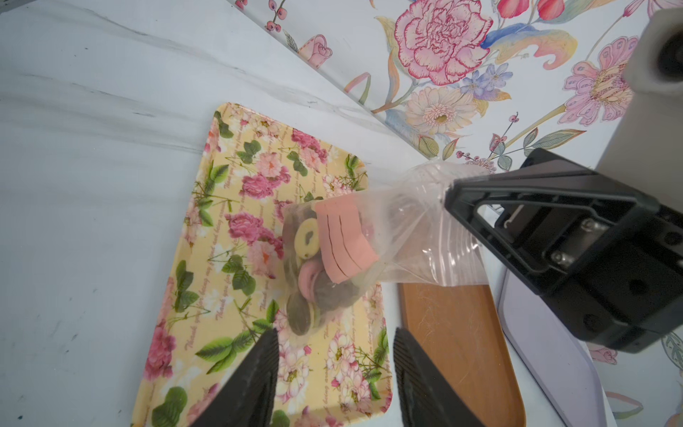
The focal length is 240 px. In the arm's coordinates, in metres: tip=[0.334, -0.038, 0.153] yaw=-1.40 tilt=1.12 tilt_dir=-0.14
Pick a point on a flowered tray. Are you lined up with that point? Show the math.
Flowered tray: pixel (266, 166)
Where the gripper would land if lowered straight down: (244, 356)
Gap right in the picture ≈ -0.012 m, after correcting for the viewing angle (in raw pixels, the point is right of the landing spot)
Gap up in the picture ≈ 0.180 m
Picture right, in the arm's axes = (cos(yaw), sin(yaw)) = (cos(-1.40), sin(-1.40)) = (0.170, -0.985)
Picture up, in the arm's axes = (-sin(yaw), cos(yaw)) = (0.985, 0.170)
Move = gap right × picture right + gap up × picture up = -0.012 × (0.170, -0.985) + 0.180 × (0.985, 0.170) = (0.175, 0.042) m
New position = tip + move = (0.334, -0.038) + (0.175, 0.042) = (0.509, 0.004) m
Distance to move = √(0.175² + 0.042²) = 0.180 m
Lined up (within 0.02 m)? 0.180 ≥ 0.02, so no
